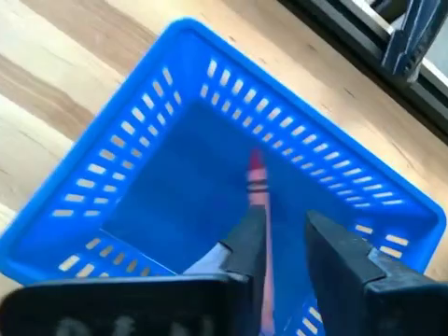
What's the fingertip-to-target distance if the target is the reddish-purple crayon seen at 256,182? Answer in a sentence.
Answer: Distance from the claw tips to the reddish-purple crayon seen at 256,182 is estimated at 0.065 metres.
